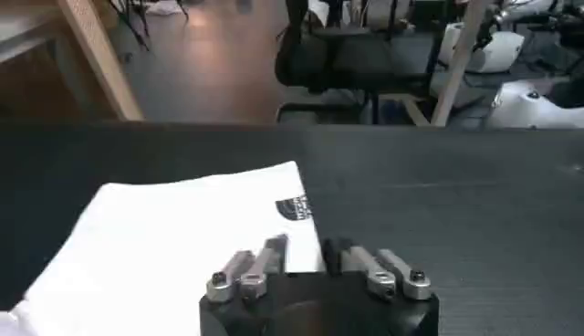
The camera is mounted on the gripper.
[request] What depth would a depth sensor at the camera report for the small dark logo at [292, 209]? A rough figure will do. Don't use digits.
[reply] twenty-four centimetres
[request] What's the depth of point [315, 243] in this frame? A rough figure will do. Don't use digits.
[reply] twenty-one centimetres
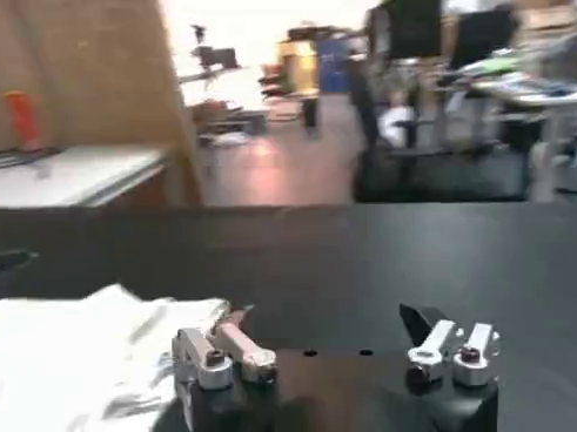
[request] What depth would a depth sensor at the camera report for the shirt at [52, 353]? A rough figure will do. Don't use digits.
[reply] thirty-eight centimetres
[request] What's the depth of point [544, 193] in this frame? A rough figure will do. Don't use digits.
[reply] one hundred sixty-two centimetres
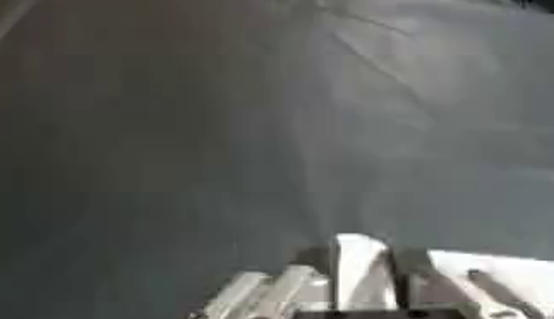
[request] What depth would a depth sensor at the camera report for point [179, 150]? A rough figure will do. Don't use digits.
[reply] twenty-five centimetres
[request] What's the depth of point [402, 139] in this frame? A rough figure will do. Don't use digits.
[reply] twenty-seven centimetres
